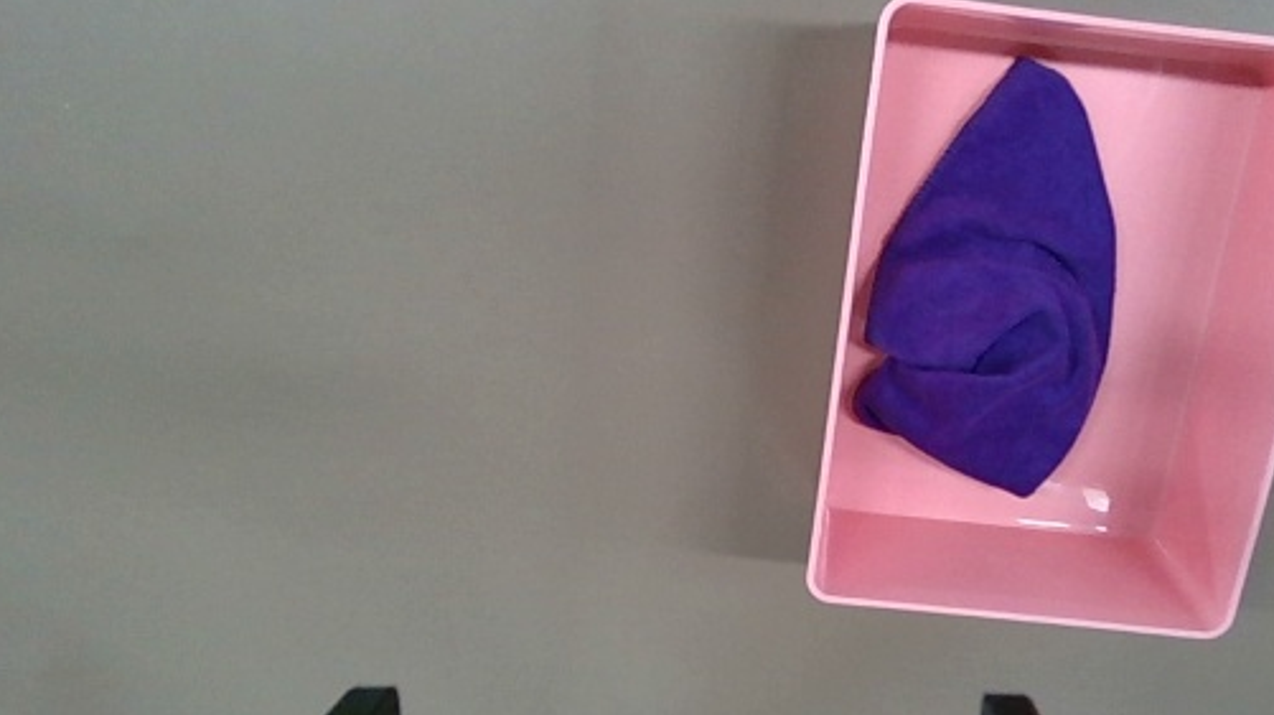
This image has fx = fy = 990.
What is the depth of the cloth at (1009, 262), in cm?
57.1
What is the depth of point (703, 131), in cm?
57.1
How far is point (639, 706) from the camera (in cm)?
68.9
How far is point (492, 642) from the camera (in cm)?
67.5
